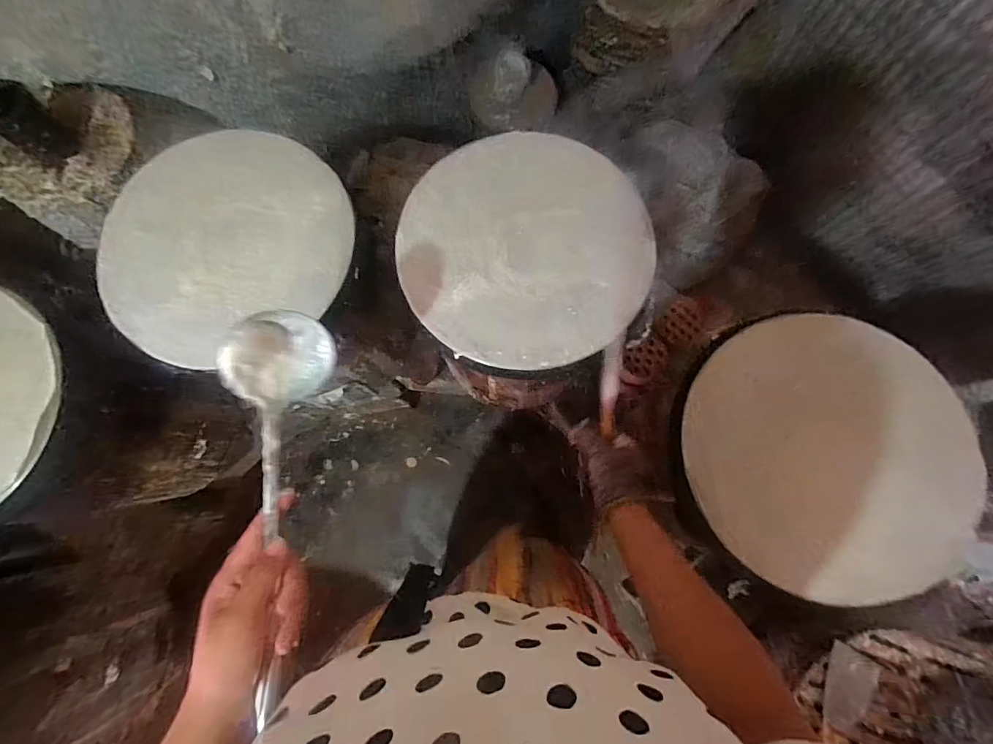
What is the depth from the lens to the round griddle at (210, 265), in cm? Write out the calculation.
Edge pixels: (97, 250), (353, 249)
Physical size across the view ≈ 39.1 cm
Size in pixels = √((353 − 97)² + (250 − 249)²) = 256 px
Focal length ≈ 450 px
Distance = focal length × physical size / size in pixels = 450 × 39.1 / 256 = 68.7 cm
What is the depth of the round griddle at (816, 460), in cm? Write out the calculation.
Edge pixels: (680, 464), (986, 464)
Physical size across the view ≈ 42.3 cm
Size in pixels = 986 − 680 = 306 px
Distance = focal length × physical size / size in pixels = 450 × 42.3 / 306 = 62.2 cm
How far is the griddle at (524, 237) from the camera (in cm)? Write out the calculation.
Edge pixels: (394, 251), (657, 251)
Physical size across the view ≈ 40.3 cm
Size in pixels = 657 − 394 = 263 px
Distance = focal length × physical size / size in pixels = 450 × 40.3 / 263 = 69.0 cm
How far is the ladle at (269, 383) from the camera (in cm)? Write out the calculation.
Edge pixels: (323, 326), (256, 734)
Physical size across the view ≈ 35.8 cm
Size in pixels = √((323 − 256)² + (734 − 326)²) = 413 px
Distance = focal length × physical size / size in pixels = 450 × 35.8 / 413 = 39.0 cm
